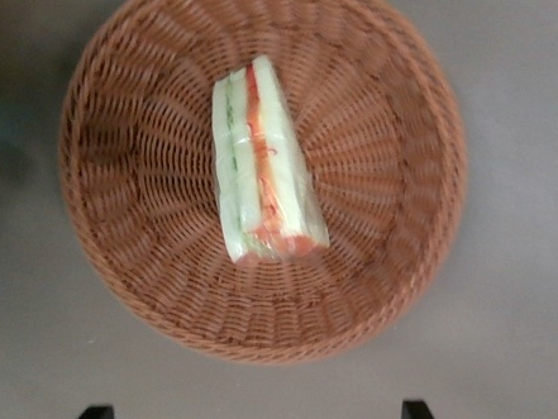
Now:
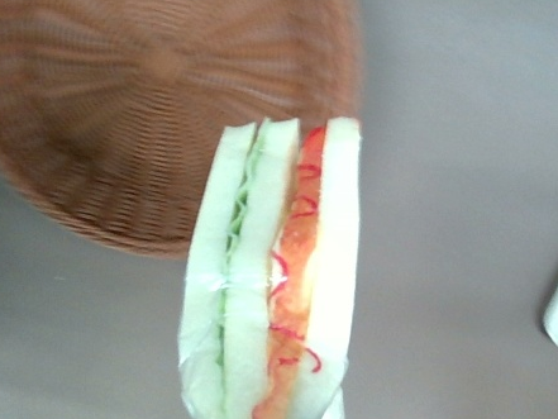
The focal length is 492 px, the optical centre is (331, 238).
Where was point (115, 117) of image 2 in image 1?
[199, 206]
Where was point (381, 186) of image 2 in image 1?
[433, 322]
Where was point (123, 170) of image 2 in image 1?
[191, 256]
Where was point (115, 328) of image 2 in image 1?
[131, 403]
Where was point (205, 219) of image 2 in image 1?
moved
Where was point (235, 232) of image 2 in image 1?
moved
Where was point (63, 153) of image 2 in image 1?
[139, 230]
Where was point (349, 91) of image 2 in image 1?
[438, 242]
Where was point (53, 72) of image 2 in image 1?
[153, 154]
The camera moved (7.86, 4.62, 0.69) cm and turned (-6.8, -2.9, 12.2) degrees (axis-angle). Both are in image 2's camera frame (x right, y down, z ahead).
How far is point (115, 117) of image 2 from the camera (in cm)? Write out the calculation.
Match in image 1: (199, 206)
Lens distortion: small
With the camera's turn undone = (199, 206) rotated by (6.8, 2.9, -12.2) degrees = (214, 174)
Disparity in x = 214 − 115 = 99 px
Pixels from centre = 214 − 331 = -117 px
Depth = (focal length × move right − pixels from centre × move ahead) / disparity = (492 × 7.86 − (-117) × 0.69) / 99 = (3867.12 − (-80.73)) / 99 = 3947.85 / 99 = 39.9 cm
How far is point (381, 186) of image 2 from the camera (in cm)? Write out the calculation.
Match in image 1: (433, 322)
Lens distortion: small
With the camera's turn undone = (433, 322) rotated by (6.8, 2.9, -12.2) degrees = (467, 238)
Disparity in x = 467 − 381 = 86 px
Pixels from centre = 467 − 331 = 136 px
Depth = (focal length × move right − pixels from centre × move ahead) / disparity = (492 × 7.86 − 136 × 0.69) / 86 = (3867.12 − 93.84) / 86 = 3773.28 / 86 = 43.9 cm
